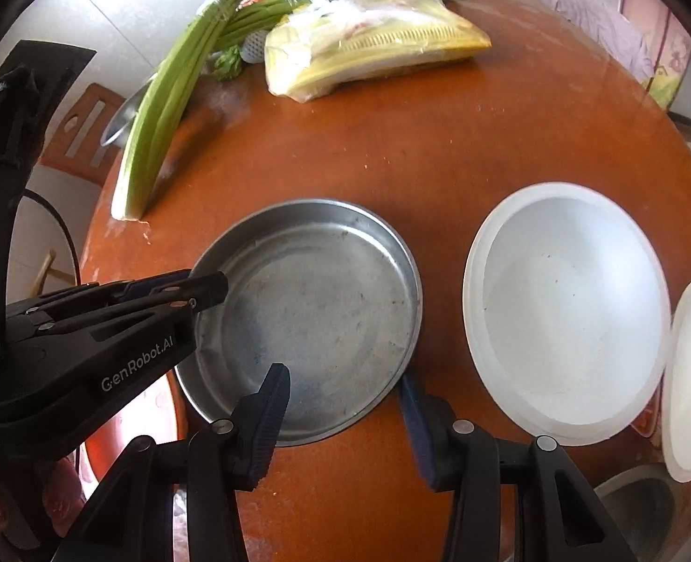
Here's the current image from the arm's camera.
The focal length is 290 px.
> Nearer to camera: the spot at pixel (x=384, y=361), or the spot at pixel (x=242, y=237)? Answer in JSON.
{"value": "spot at pixel (x=384, y=361)"}
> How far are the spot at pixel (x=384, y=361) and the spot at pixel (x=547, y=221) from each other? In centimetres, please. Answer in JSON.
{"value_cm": 10.3}
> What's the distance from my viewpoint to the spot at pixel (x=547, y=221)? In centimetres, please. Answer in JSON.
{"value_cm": 10.8}
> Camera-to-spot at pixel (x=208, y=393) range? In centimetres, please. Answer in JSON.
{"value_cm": 13.4}
